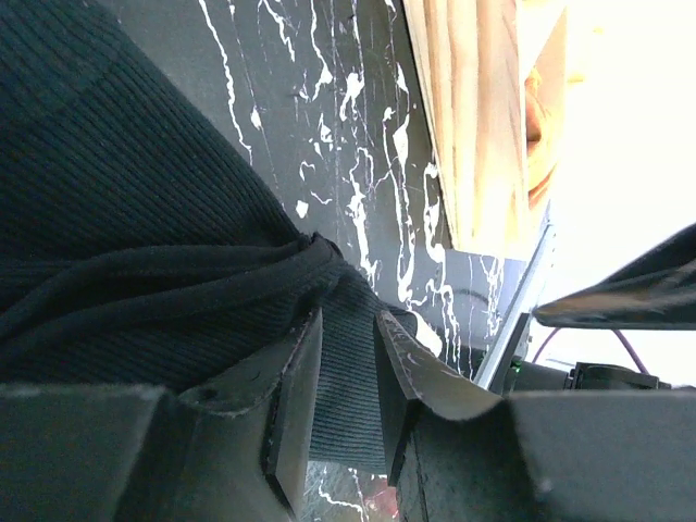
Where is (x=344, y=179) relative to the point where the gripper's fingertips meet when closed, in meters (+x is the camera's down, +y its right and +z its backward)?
(-0.054, 0.000, -0.023)

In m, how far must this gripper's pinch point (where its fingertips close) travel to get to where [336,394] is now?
0.028

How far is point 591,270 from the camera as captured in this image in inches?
27.79

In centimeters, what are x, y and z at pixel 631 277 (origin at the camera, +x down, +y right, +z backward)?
(0.5, 11.1, -16.5)

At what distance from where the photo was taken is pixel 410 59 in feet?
0.668

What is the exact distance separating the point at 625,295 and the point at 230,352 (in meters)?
0.138

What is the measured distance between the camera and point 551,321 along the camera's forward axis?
155 millimetres

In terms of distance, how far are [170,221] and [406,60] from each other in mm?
151

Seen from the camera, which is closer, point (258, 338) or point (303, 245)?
point (258, 338)

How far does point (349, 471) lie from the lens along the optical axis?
21.6 centimetres

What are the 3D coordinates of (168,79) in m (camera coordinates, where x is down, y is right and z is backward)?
(-0.042, -0.042, -0.096)

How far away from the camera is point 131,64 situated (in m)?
0.090

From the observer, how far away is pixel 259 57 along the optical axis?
12.7cm

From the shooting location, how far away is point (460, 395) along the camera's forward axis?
0.076 m

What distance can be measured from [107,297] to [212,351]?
2.7 centimetres

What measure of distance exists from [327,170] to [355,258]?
4.4 cm

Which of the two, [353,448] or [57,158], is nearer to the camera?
[57,158]

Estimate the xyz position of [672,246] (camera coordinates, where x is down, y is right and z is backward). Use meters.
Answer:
(-0.007, 0.126, -0.164)

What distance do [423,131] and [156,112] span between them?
6.35 inches

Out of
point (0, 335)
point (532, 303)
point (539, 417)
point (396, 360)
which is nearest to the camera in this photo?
point (539, 417)

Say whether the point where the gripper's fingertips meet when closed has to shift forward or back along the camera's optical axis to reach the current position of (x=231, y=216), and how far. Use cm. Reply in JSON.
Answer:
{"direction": "back", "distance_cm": 3.8}

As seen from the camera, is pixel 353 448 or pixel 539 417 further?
pixel 353 448

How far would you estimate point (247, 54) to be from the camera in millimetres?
123

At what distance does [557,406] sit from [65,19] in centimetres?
10.2

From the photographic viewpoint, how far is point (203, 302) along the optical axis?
9.5 cm

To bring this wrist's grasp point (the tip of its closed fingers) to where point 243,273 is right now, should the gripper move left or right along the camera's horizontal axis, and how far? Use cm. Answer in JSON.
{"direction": "left", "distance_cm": 2.5}

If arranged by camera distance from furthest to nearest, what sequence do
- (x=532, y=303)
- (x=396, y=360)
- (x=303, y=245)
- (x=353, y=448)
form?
(x=532, y=303) > (x=353, y=448) > (x=303, y=245) > (x=396, y=360)
